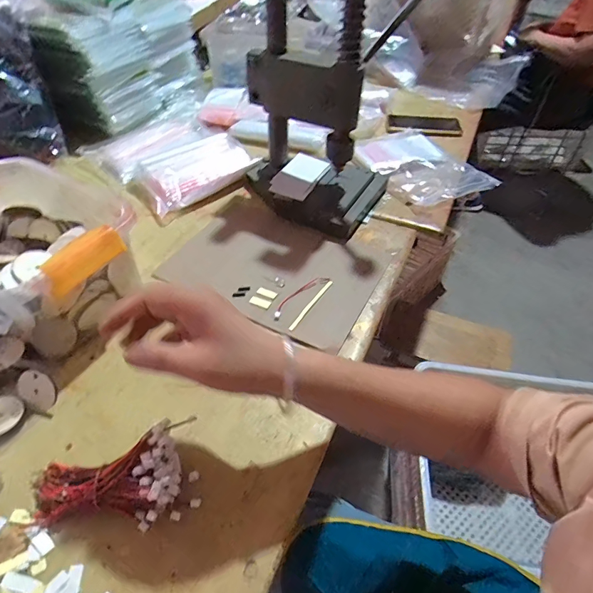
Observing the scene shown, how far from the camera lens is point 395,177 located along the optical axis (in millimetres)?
740

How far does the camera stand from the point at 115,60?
78.5cm

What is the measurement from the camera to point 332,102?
57.5 centimetres

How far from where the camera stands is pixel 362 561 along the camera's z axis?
1.648 ft

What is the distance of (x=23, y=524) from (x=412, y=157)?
79.7 cm

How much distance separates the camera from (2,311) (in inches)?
15.69

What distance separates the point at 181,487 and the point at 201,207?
46.0cm

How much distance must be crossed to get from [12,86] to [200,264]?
507 mm

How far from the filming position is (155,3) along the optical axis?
2.980 feet

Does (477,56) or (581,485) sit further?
(477,56)

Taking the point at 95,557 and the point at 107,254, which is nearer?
the point at 95,557

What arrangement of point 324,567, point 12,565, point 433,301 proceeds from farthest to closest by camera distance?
point 433,301 > point 324,567 > point 12,565

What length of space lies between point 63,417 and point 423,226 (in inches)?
22.19

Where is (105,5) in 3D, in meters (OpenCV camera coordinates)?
(-0.362, -0.553, 0.771)

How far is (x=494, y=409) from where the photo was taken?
1.109ft

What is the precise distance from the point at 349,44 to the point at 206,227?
325mm

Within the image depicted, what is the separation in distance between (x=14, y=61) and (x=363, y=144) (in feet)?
2.165

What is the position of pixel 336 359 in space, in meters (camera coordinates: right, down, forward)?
(0.033, 0.053, 0.344)

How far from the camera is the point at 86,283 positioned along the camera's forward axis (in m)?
0.445

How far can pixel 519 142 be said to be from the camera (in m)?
2.202

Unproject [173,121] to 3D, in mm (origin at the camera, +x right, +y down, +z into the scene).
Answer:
(-261, -371, 862)

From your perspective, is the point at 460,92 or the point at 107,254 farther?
the point at 460,92

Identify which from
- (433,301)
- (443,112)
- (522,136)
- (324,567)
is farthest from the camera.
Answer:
(522,136)
